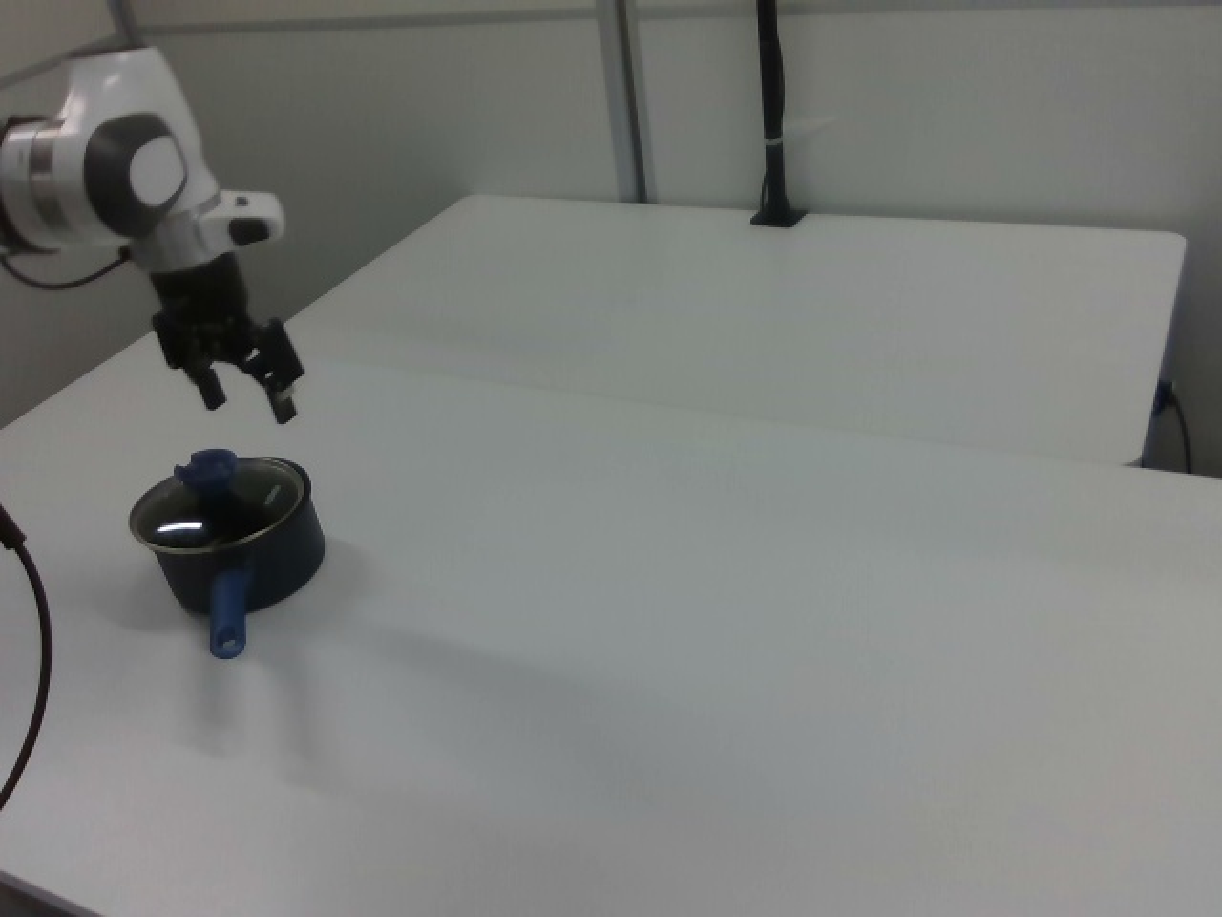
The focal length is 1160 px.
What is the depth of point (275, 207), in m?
1.010
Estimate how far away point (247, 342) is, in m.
1.043
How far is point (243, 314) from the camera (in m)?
1.037
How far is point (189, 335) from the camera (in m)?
1.070
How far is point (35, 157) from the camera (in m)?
0.848
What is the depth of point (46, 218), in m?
0.859
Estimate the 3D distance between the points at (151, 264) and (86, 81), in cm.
15.8
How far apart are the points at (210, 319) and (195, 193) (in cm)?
11.2
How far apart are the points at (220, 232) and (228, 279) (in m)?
0.049
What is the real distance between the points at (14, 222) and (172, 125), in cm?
14.7
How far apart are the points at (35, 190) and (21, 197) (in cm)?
1.3
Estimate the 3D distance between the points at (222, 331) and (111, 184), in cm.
21.2
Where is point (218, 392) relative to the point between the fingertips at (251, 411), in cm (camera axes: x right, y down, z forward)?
-3.7, -1.9, 1.7
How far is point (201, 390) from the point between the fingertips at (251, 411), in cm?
5.2
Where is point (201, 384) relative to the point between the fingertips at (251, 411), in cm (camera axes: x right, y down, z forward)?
-4.7, -2.5, -0.3
